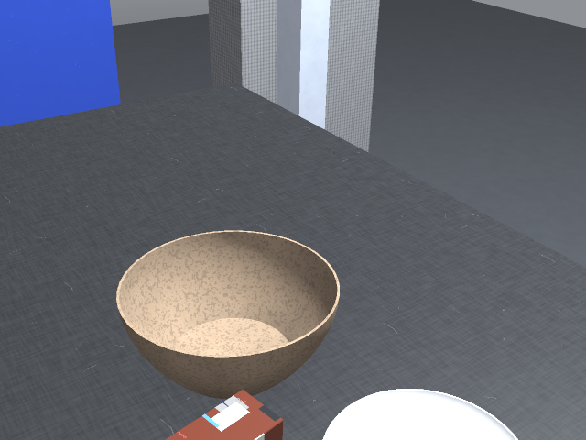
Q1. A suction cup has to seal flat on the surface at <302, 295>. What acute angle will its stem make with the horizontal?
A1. Roughly 29 deg

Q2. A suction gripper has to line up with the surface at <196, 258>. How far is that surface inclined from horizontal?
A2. Roughly 71 deg

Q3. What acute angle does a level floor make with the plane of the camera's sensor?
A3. Roughly 61 deg

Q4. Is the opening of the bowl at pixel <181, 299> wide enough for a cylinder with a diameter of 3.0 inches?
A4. Yes

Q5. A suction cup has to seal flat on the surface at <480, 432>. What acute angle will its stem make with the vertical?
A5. Roughly 25 deg

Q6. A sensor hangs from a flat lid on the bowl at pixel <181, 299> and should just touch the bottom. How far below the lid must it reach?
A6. Roughly 2.7 inches

